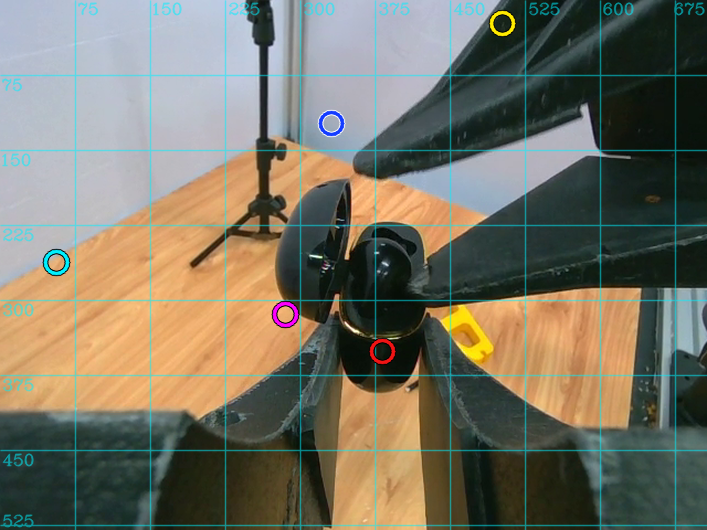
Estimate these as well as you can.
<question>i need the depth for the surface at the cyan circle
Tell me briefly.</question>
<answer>The depth is 24.5 in.</answer>
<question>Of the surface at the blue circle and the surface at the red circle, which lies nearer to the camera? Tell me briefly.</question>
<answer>I'd say the surface at the red circle.</answer>
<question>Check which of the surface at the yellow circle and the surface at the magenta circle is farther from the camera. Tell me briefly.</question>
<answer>The farther one is the surface at the magenta circle.</answer>
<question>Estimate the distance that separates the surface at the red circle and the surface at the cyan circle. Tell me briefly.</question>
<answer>The distance is about 24.9 in.</answer>
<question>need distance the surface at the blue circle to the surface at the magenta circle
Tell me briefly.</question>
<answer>~18.8 in</answer>
